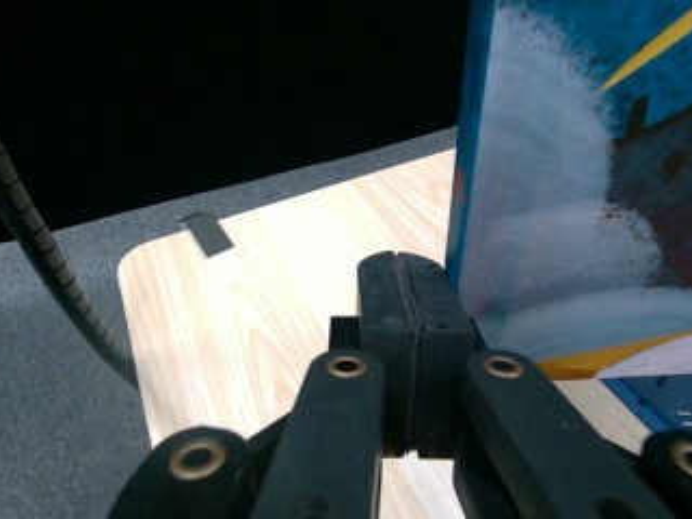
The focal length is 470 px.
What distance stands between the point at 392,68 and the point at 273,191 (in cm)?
50.3

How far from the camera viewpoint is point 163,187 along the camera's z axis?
1.034 metres

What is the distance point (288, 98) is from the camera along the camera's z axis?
0.977m

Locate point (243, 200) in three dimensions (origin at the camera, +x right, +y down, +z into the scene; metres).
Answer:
(-0.283, -0.164, 1.305)

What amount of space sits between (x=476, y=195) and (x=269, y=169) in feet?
3.392

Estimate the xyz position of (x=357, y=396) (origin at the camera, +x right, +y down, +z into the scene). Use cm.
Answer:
(0.2, 1.9, 6.4)

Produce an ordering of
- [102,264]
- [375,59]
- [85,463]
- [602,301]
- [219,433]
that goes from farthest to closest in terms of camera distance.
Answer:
1. [102,264]
2. [375,59]
3. [85,463]
4. [602,301]
5. [219,433]

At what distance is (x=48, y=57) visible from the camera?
0.790 m

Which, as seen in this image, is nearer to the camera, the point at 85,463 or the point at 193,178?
the point at 85,463

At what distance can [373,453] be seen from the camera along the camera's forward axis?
54 mm

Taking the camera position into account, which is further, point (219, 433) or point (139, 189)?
point (139, 189)

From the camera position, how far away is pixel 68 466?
2.797 feet

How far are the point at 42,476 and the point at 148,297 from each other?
0.768 m

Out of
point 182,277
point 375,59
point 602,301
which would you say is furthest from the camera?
point 375,59

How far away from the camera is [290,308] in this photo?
297mm

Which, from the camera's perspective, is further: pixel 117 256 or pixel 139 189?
pixel 117 256

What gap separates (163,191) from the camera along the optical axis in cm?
104.0

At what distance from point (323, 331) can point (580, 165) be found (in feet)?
0.701

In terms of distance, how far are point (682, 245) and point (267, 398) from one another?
0.680 feet

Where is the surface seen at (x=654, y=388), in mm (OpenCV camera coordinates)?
(154, 64, 231)

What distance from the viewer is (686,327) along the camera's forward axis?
111 mm

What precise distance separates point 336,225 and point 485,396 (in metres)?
0.291

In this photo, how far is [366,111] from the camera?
1064mm
